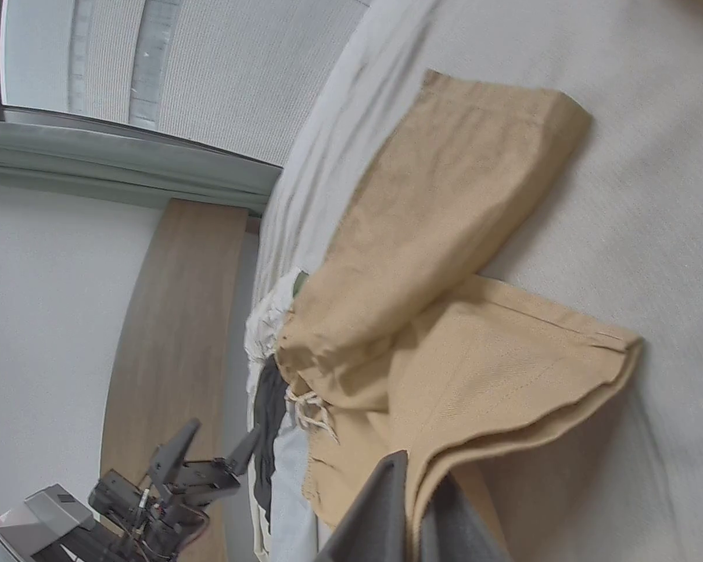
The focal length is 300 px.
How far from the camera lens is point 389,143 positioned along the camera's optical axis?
351 millimetres

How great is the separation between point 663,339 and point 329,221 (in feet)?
1.566

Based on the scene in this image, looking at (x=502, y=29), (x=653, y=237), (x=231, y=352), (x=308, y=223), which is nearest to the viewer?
(x=653, y=237)

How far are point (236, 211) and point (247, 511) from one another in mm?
1256

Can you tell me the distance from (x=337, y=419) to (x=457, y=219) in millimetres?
281

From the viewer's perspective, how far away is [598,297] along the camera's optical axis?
112 mm

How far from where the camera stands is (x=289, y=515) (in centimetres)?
41.8

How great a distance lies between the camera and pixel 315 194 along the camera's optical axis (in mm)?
631

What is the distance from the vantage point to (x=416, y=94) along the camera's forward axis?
0.320 m

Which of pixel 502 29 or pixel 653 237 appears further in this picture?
pixel 502 29

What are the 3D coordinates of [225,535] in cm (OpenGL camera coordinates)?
(-41.3, -74.3, -71.1)

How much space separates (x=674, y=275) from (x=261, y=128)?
1439 mm

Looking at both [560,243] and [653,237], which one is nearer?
[653,237]

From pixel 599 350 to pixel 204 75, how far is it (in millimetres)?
1451

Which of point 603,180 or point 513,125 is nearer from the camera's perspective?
point 603,180

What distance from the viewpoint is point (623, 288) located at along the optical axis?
10.1cm

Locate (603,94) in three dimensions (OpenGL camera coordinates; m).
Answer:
(0.133, 0.108, -0.114)

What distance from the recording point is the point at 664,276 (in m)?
0.083

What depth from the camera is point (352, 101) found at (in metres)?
0.550

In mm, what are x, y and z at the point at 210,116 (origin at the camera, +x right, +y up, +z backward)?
(-625, 697, -1185)

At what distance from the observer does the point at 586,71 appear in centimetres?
12.5

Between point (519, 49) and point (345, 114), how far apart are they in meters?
0.442

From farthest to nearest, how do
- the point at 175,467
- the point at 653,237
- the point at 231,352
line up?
1. the point at 231,352
2. the point at 175,467
3. the point at 653,237
